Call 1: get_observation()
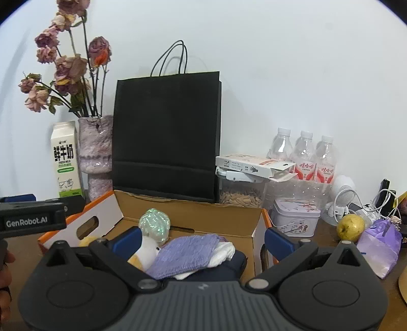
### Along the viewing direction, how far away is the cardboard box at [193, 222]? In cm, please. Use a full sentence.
The camera sees the cardboard box at [193, 222] at a depth of 38.4 cm.

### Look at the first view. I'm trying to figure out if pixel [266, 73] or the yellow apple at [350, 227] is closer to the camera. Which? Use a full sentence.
For pixel [266, 73] versus the yellow apple at [350, 227], closer to the camera is the yellow apple at [350, 227].

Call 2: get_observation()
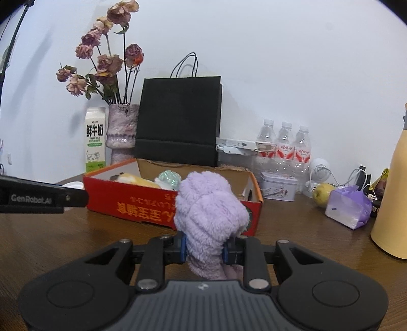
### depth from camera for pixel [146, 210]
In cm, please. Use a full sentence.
In this image, the depth of pixel [146, 210] is roughly 30.2 cm.

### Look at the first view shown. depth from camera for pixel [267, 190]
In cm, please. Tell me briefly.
Pixel [267, 190] lies at roughly 42.6 cm from the camera.

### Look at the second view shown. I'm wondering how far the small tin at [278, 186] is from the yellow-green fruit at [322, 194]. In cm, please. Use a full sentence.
Going straight from the yellow-green fruit at [322, 194] to the small tin at [278, 186] covers 12.8 cm.

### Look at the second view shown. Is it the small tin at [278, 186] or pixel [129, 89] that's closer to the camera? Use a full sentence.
Of the small tin at [278, 186] and pixel [129, 89], the one in front from the camera's view is the small tin at [278, 186].

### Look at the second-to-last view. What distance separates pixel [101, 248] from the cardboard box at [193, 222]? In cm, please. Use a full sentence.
The distance of pixel [101, 248] from the cardboard box at [193, 222] is about 31.4 cm.

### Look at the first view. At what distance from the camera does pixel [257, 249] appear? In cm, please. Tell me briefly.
Along the camera's viewing axis, pixel [257, 249] is 31.5 cm out.

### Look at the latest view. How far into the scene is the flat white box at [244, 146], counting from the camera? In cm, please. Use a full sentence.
Along the camera's viewing axis, the flat white box at [244, 146] is 49.3 cm out.

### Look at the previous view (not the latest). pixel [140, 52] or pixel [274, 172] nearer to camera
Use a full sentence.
In the depth comparison of pixel [140, 52] and pixel [274, 172], the closer one is pixel [274, 172].

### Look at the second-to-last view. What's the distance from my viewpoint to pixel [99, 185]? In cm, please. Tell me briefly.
The photo places pixel [99, 185] at a depth of 45.4 cm.

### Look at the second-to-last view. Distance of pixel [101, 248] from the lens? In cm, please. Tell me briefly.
The photo places pixel [101, 248] at a depth of 7.5 cm.

